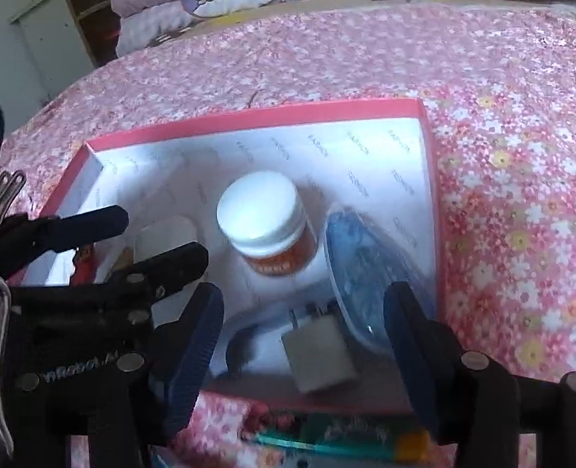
Prompt: Checking: how far is the spot at (390, 70) from my camera right now?
A) 54 centimetres
B) 33 centimetres
Response: B)

Prompt: Checking: how far is the spot at (294, 68) from my camera right now?
A) 65 centimetres
B) 37 centimetres
Response: B)

Prompt: Checking: how far is the spot at (272, 141) from my camera right now?
A) 119 centimetres
B) 55 centimetres
C) 26 centimetres
D) 12 centimetres
Response: C)

